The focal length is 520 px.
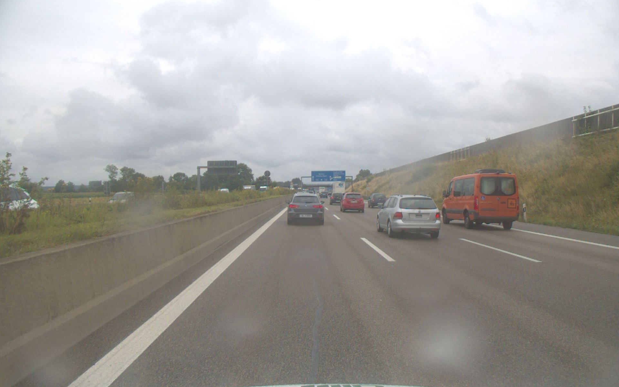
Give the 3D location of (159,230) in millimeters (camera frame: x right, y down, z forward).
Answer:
(-2467, 576, 8590)

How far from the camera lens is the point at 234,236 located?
1657 cm

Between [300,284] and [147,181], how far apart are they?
705 cm

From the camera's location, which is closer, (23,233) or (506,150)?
(23,233)

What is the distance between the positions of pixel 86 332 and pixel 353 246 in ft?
33.2

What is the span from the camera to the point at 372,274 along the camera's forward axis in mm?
9871

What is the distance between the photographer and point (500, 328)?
5949 mm

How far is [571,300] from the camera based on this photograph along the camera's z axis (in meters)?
7.62

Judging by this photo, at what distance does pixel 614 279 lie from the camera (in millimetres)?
9541

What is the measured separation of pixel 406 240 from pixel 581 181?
23.6 meters

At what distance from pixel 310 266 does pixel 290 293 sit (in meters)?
2.94

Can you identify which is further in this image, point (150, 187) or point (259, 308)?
point (150, 187)

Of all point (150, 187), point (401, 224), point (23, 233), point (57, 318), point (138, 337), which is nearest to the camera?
point (57, 318)

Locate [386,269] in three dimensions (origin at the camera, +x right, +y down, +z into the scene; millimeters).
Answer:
(1525, 1446, 10364)

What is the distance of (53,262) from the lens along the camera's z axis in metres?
4.93

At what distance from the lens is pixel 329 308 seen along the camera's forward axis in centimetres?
686

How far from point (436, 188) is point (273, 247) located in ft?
203

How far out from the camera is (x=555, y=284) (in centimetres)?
892

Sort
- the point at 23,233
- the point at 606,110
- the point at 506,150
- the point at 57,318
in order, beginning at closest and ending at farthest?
the point at 57,318 < the point at 23,233 < the point at 606,110 < the point at 506,150

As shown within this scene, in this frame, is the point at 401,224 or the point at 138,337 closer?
the point at 138,337

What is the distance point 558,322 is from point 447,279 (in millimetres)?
3081

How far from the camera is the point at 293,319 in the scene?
20.6ft

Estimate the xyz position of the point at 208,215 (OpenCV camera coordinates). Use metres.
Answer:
(-2.52, 0.53, 13.11)
